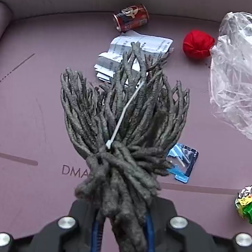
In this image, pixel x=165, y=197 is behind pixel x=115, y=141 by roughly 32 cm.
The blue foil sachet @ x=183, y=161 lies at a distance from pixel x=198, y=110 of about 13 cm.
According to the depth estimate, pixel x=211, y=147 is 46 cm from the camera.
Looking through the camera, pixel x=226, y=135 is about 47 cm away.
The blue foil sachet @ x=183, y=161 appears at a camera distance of 46 cm.
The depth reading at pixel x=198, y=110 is 49 cm.
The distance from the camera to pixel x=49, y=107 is 54 cm.
